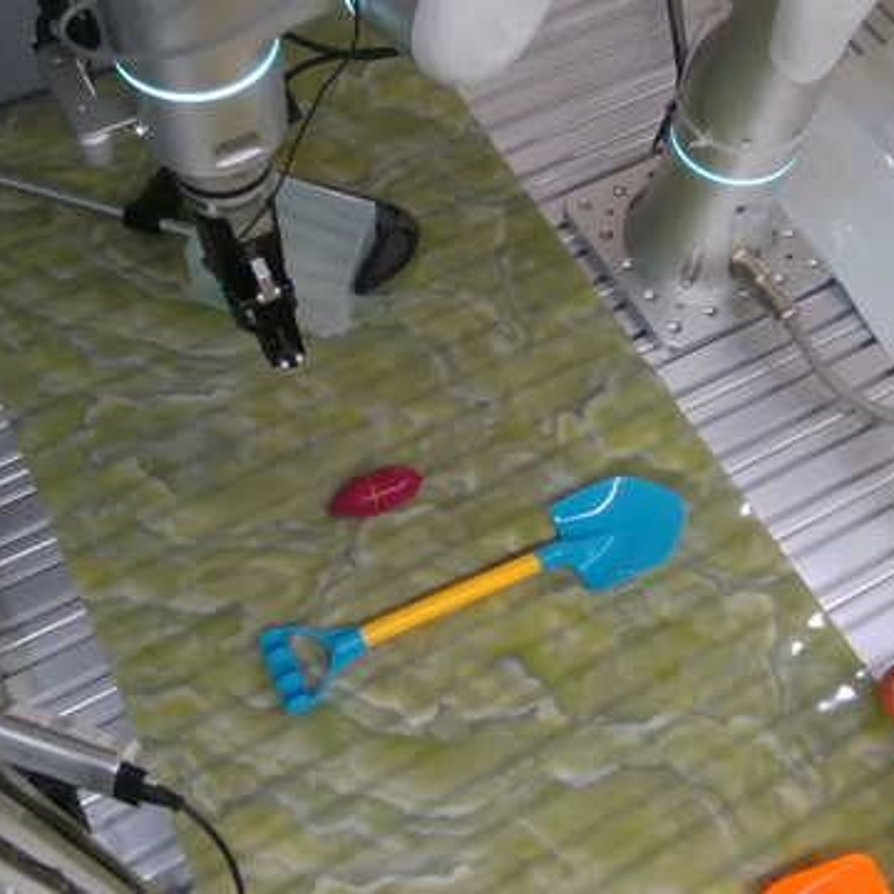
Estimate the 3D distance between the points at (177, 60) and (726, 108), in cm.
54.2
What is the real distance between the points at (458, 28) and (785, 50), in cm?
42.5
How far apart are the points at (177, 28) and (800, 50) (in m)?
0.533
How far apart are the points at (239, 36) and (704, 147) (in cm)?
54.1
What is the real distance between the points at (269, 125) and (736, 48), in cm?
44.5
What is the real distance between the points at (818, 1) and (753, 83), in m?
0.107
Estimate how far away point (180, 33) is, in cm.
63.3
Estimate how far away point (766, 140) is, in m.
1.030
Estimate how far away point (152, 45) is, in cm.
64.2
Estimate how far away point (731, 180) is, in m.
1.077
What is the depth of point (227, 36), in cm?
64.7
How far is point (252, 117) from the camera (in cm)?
71.1
